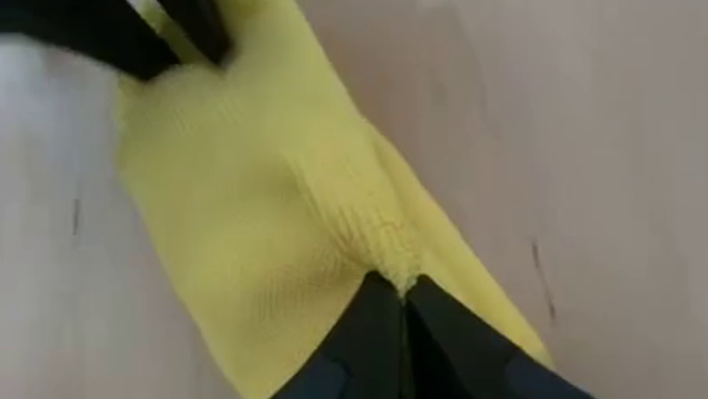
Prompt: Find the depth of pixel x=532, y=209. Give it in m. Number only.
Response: 0.165

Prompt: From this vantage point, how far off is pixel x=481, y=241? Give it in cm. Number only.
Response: 16.7

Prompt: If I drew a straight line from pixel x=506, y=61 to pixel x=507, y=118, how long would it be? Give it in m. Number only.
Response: 0.019

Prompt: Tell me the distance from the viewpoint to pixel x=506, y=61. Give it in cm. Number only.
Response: 18.1

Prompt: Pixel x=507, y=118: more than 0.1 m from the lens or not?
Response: yes

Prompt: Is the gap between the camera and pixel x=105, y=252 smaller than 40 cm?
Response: yes

